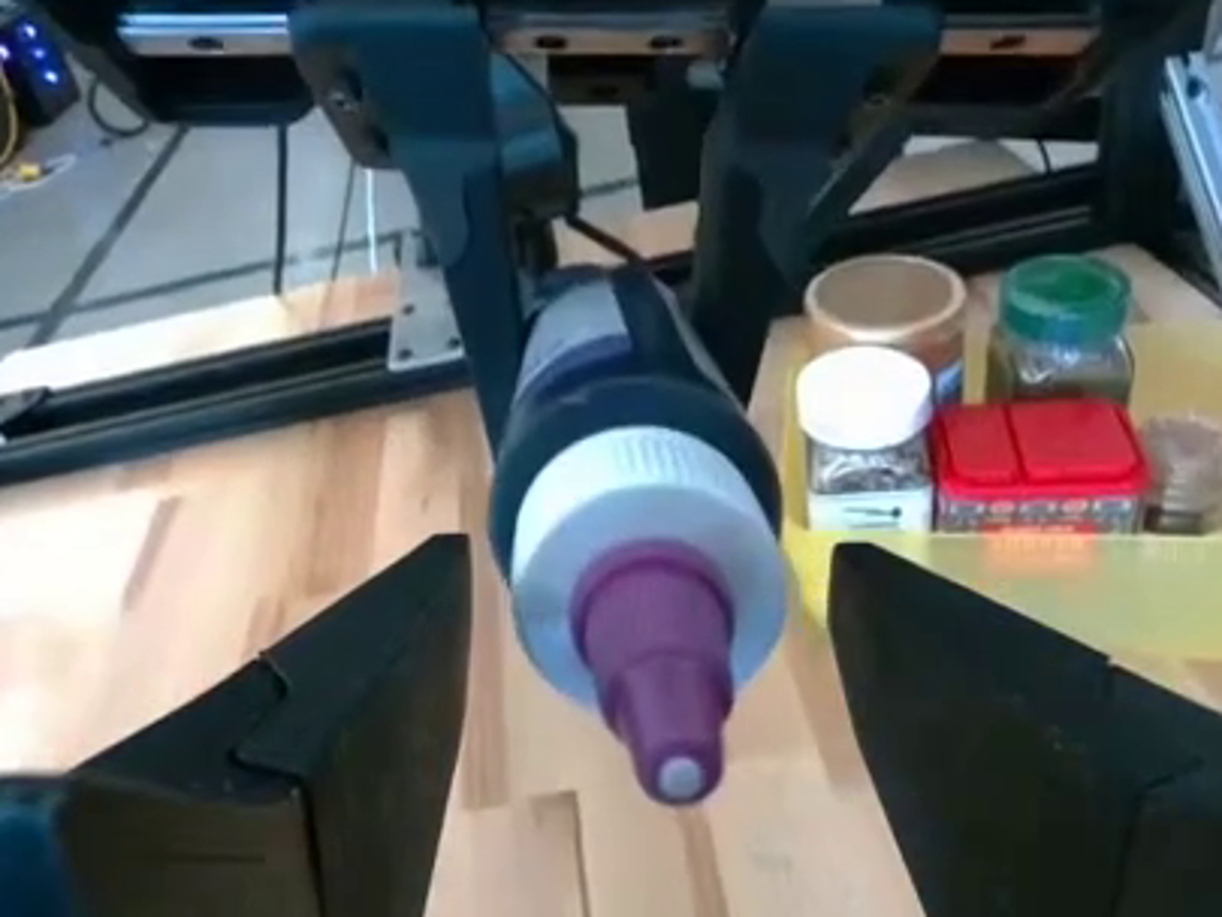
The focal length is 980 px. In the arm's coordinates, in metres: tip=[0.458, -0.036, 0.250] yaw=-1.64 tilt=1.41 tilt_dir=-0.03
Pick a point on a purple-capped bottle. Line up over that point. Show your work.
Purple-capped bottle: at (632, 505)
Where the gripper would land: (654, 577)
Error right in the image: about 0.000 m
Error up in the image: about -0.009 m (as if seen from straight overhead; perspective puts the point's pixel above the landing spot)
Image right, in the arm's axes = (cos(yaw), sin(yaw)) = (cos(-1.64), sin(-1.64)) = (-0.069, -0.998)
Image up, in the arm's axes = (-sin(yaw), cos(yaw)) = (0.998, -0.069)
Move = error right * image right + error up * image up = 0.000 * (-0.069, -0.998) + (-0.009) * (0.998, -0.069) = (-0.009, 0.001) m
New position = tip + move = (0.458, -0.036) + (-0.009, 0.001) = (0.449, -0.035) m
Distance to move = sqrt((-0.009)^2 + 0.001^2) = 0.009 m
Lined up to begin with (within 0.02 m)? 0.009 < 0.02, so yes
